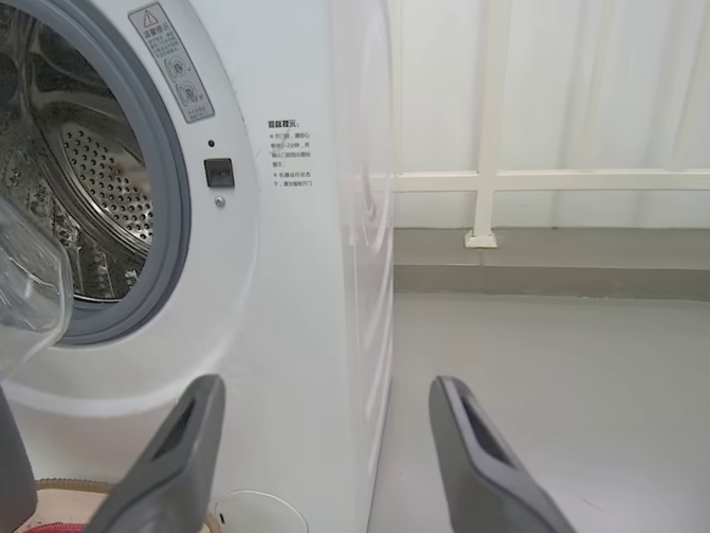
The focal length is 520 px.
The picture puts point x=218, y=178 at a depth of 15.5 inches.
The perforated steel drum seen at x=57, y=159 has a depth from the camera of 28.5 inches.
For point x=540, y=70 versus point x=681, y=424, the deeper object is point x=540, y=70.
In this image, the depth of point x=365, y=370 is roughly 20.8 inches.
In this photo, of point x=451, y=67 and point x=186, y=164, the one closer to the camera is point x=186, y=164.
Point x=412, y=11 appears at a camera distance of 43.9 inches.
